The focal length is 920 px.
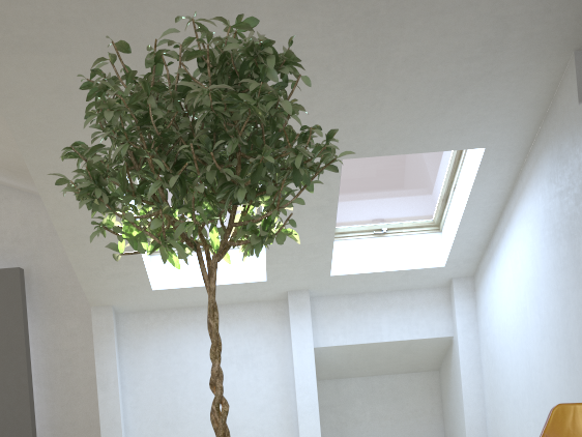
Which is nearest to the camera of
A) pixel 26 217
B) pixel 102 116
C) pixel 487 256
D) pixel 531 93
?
pixel 102 116

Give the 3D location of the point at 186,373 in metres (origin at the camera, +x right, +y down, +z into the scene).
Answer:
(-0.99, 1.47, 8.64)

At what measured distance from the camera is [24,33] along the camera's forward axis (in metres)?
5.46

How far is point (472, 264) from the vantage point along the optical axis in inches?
336

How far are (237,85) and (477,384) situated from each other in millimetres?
6590

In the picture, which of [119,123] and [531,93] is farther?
[531,93]

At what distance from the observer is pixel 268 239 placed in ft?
8.74

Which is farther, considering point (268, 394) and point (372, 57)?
point (268, 394)

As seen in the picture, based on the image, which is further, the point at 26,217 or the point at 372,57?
the point at 26,217

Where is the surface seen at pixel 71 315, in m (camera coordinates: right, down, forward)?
(-2.29, 1.01, 9.53)

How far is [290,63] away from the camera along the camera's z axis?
2548 mm

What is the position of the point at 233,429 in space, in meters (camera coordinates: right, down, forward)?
(-0.55, 2.00, 8.57)

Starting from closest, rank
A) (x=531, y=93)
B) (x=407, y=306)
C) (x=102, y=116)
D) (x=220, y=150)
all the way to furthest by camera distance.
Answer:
(x=102, y=116) < (x=220, y=150) < (x=531, y=93) < (x=407, y=306)

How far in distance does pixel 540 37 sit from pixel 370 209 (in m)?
2.68

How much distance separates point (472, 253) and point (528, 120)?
1.93 m

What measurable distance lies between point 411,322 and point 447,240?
0.96 meters

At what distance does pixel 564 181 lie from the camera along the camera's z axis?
632 centimetres

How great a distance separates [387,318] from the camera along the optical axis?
8.81 m

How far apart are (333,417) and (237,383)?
1.35m

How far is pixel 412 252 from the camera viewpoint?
8.52 m

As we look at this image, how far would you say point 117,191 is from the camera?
2867 millimetres

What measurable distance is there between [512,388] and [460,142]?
2234mm

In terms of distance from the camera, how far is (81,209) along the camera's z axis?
7.10 m
